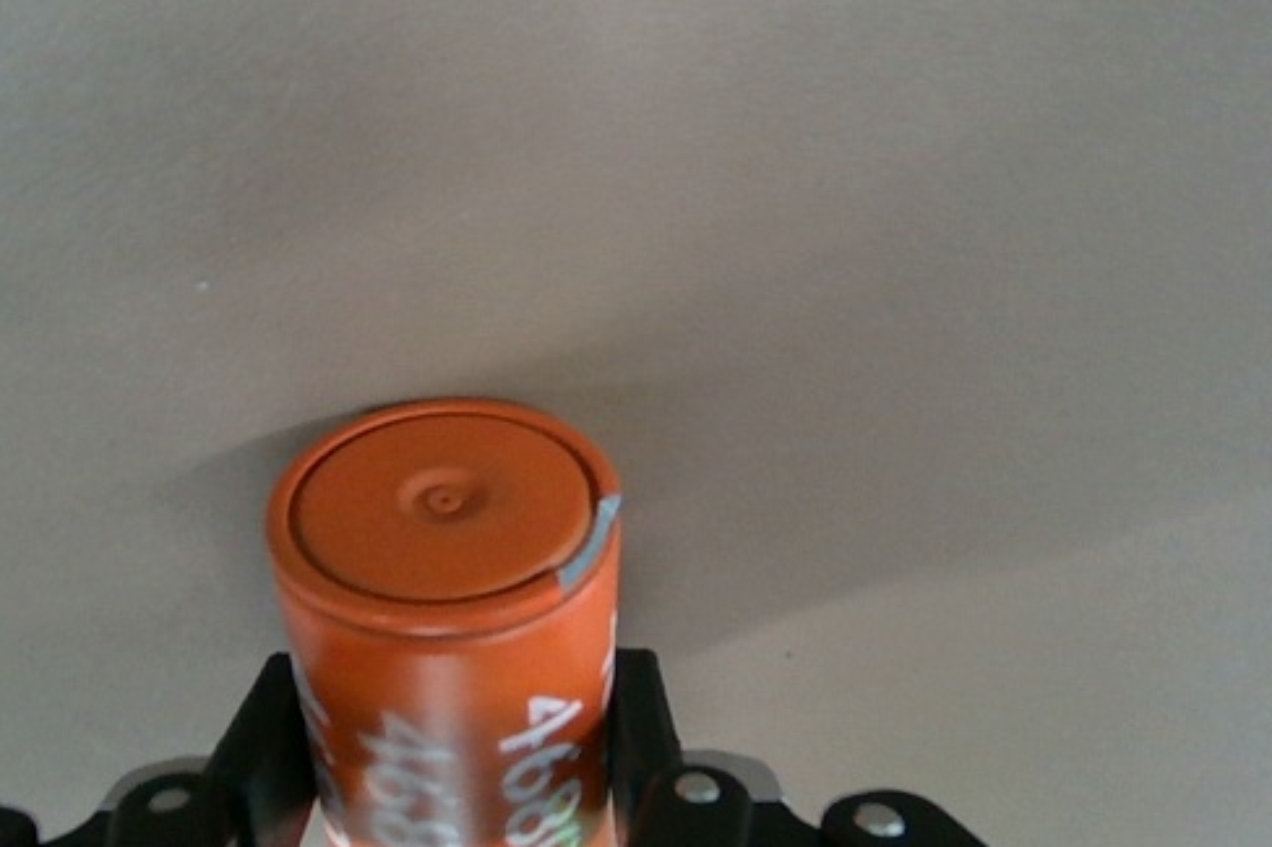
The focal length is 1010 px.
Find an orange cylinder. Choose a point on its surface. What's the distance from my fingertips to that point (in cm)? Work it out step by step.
Where the fingertips would meet: at (463, 706), depth ≈ 16.4 cm
Orange cylinder: at (447, 535), depth ≈ 12.3 cm
Forward = object depth - fingertip depth = 12.3 - 16.4 = -4.1 cm
Right of the fingertips ≈ 0.1 cm
Down from the fingertips ≈ -3.7 cm
Total distance = √(forward² + right² + down²) = √((-4.1)² + 0.1² + (-3.7)²) = 5.5 cm
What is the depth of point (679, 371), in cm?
15.0
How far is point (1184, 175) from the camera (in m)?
0.145
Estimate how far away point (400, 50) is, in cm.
12.3
